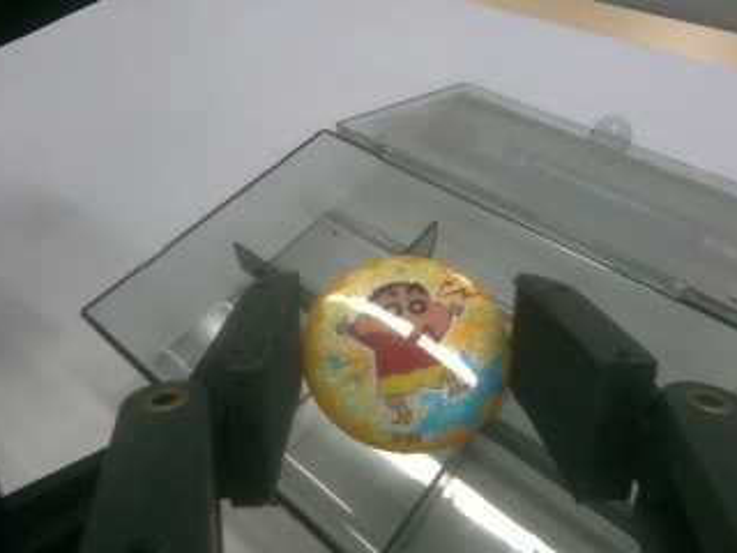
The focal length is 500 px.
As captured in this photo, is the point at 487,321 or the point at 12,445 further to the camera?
the point at 12,445

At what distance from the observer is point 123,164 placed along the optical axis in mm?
283

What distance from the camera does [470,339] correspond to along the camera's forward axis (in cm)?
8.9

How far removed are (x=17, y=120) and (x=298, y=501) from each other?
0.301 metres

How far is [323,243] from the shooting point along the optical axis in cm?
23.7

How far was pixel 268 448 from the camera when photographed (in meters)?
0.070

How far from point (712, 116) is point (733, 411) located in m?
0.293

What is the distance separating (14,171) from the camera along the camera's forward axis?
0.282 m

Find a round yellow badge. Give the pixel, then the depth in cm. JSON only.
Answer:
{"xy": [406, 355], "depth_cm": 8.7}

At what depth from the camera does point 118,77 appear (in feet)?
1.115

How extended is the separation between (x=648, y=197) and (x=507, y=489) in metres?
0.167

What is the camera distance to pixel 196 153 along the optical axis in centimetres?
28.7

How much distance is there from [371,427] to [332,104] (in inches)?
10.29

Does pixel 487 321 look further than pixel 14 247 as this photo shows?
No

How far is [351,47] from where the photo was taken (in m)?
0.352

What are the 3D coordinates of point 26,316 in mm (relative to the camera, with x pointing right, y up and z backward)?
(-152, -18, -220)

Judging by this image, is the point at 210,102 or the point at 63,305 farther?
the point at 210,102

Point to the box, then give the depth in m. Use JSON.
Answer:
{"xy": [222, 277], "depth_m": 0.211}

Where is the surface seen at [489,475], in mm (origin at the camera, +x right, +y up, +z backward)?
(41, -68, -170)
